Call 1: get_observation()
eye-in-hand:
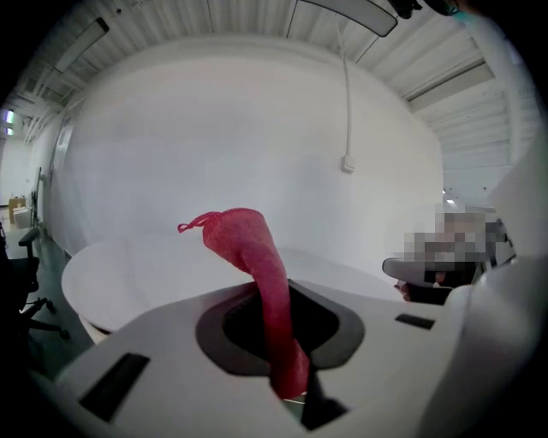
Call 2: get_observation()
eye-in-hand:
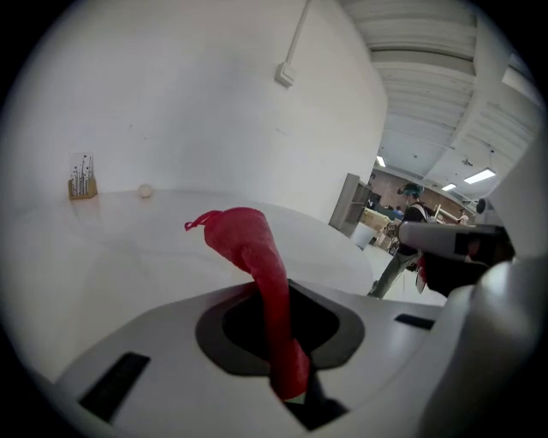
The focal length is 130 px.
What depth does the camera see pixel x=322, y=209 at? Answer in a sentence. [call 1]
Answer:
The estimated depth of pixel x=322, y=209 from the camera is 0.728 m.
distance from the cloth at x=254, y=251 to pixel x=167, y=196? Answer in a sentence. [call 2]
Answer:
The estimated distance from pixel x=167, y=196 to the cloth at x=254, y=251 is 0.419 m.
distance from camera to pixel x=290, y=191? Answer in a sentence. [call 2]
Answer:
The distance from the camera to pixel x=290, y=191 is 0.752 m.
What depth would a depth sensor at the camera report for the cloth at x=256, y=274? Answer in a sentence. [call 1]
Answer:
Along the camera's viewing axis, the cloth at x=256, y=274 is 0.088 m out.
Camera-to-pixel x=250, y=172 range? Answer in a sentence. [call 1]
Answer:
Relative to the camera, pixel x=250, y=172 sits at a depth of 0.650 m.
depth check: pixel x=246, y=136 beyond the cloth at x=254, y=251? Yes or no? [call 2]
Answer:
yes
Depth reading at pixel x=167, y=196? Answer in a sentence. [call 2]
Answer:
The depth at pixel x=167, y=196 is 0.336 m.
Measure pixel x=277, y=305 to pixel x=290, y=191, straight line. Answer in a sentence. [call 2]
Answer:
Pixel x=290, y=191 lies at a distance from pixel x=277, y=305 of about 0.715 m.
